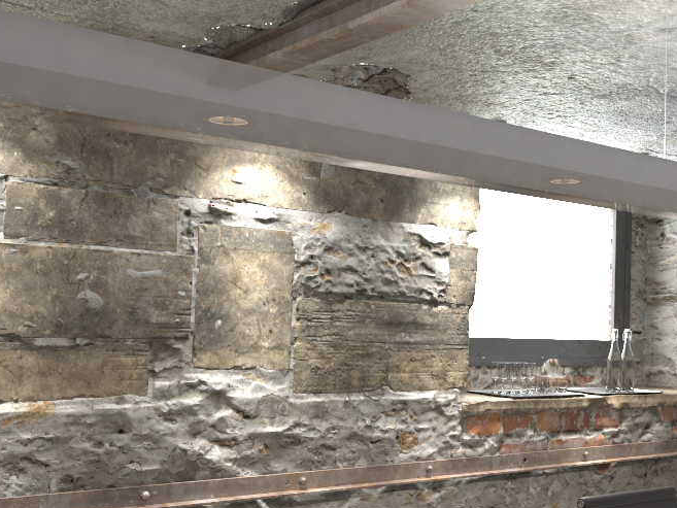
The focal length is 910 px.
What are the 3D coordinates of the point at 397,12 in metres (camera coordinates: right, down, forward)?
(0.13, -0.54, 2.04)

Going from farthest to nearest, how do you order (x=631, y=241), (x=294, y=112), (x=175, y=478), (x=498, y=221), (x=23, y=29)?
(x=631, y=241), (x=498, y=221), (x=175, y=478), (x=294, y=112), (x=23, y=29)

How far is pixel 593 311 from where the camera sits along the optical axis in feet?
15.2

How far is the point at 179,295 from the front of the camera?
2.92 meters

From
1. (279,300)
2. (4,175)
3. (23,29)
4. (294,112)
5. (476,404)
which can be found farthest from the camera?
(476,404)

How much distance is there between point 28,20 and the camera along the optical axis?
1175mm

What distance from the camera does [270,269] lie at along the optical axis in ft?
10.2

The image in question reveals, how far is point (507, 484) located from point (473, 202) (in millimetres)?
1161

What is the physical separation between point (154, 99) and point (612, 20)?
4.68 feet

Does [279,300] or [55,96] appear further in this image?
[279,300]

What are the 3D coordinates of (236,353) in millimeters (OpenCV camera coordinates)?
(-334, 329, 3032)

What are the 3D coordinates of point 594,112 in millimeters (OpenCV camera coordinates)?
(923, -510, 3253)

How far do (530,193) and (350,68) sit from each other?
1.32m

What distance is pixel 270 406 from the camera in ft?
10.1

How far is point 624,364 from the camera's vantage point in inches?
167

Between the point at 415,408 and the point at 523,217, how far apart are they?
4.39ft

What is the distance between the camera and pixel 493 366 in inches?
153

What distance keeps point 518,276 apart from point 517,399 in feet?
2.57

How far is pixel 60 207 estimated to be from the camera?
8.95 ft

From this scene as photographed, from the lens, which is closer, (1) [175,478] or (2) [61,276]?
(2) [61,276]

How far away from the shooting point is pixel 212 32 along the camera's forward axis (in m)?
2.60

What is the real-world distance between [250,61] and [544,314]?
7.65 feet
